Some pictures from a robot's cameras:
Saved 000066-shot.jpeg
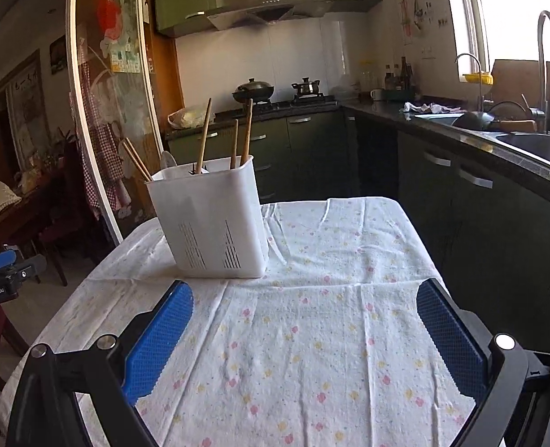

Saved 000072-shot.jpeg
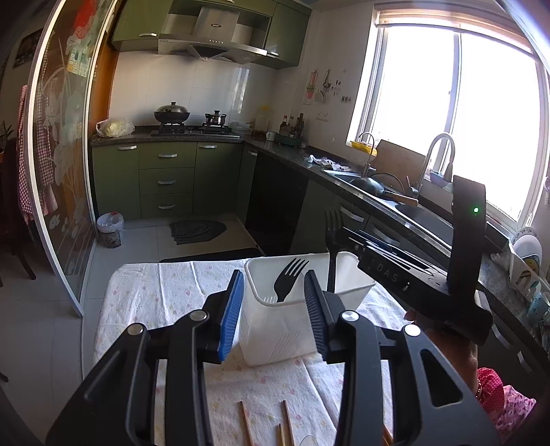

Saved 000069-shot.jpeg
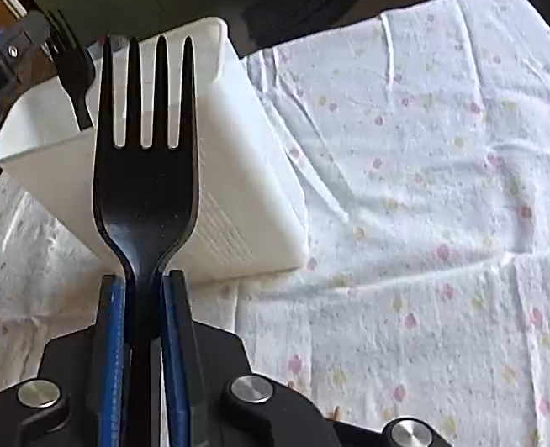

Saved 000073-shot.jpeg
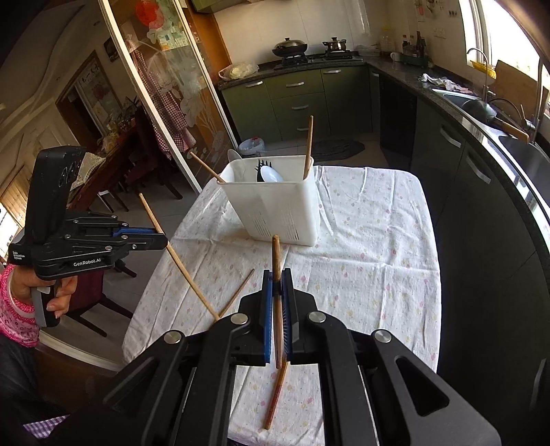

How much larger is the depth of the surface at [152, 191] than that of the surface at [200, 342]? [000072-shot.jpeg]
144.0 cm
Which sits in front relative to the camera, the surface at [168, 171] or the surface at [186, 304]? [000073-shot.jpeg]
The surface at [186, 304]
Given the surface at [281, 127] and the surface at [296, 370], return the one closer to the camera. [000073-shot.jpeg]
The surface at [296, 370]
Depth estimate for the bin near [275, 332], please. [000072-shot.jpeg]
19.7 cm
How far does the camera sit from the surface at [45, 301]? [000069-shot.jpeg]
39.8 cm
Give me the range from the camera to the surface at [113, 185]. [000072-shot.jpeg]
129.5 cm
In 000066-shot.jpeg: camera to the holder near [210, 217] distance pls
33.8 cm
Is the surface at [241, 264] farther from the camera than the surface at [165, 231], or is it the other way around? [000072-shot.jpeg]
The surface at [165, 231]
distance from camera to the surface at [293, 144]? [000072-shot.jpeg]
178.1 cm
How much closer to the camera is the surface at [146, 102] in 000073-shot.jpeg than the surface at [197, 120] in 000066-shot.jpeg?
104.5 cm
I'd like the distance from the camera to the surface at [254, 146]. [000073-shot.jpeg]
176.7 cm
